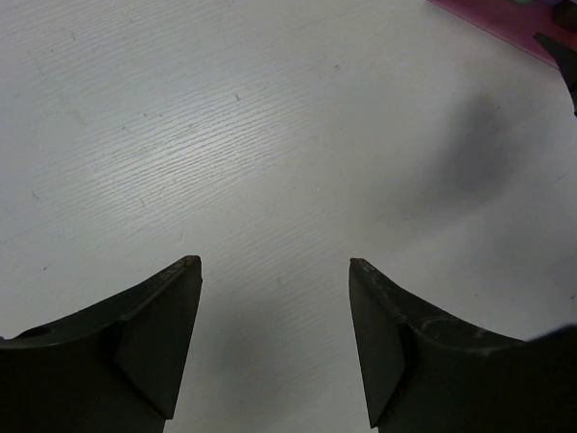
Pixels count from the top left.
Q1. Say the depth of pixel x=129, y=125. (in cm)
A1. It's about 28.4 cm away.

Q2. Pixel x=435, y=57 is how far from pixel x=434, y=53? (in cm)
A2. The distance is about 0.4 cm.

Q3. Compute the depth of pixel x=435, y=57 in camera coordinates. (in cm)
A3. The depth is 34.6 cm.

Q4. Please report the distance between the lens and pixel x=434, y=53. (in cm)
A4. Depth: 34.6 cm.

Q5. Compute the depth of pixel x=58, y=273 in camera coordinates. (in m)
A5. Roughly 0.270 m.

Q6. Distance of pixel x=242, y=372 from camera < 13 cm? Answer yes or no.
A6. No.

